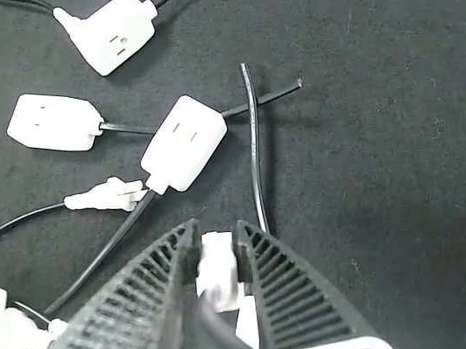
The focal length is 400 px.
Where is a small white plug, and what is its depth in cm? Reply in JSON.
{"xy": [116, 193], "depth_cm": 22.2}
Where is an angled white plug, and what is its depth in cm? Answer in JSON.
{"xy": [45, 122], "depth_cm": 24.1}
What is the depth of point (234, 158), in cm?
23.6
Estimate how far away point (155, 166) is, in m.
0.22
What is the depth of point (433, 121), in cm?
22.4
